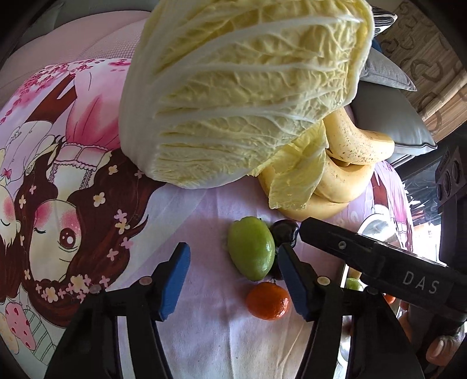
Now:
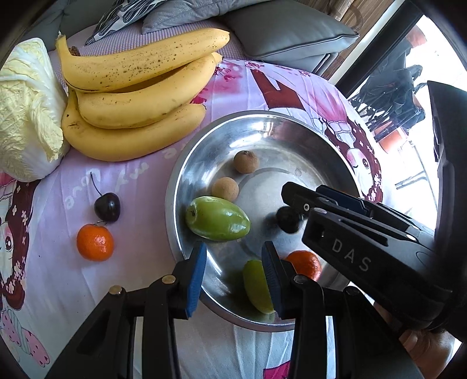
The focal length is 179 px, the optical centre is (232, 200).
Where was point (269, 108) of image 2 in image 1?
[374, 204]
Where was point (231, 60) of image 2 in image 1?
hidden
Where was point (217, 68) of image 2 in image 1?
hidden
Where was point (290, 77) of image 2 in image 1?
[384, 172]
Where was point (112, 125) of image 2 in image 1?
[323, 194]
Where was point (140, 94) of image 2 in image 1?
[348, 177]
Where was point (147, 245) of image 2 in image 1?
hidden
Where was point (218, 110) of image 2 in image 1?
hidden
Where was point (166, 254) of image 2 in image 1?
hidden
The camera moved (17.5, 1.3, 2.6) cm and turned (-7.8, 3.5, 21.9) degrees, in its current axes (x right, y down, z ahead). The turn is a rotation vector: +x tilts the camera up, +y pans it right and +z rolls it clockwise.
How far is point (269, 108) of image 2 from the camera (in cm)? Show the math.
Same point in image 1: (374, 204)
Lens distortion: too large to triangulate
Depth by eye ≈ 24.5 cm
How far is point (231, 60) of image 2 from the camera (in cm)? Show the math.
Same point in image 1: hidden, so can't triangulate
Depth by eye ≈ 27.9 cm
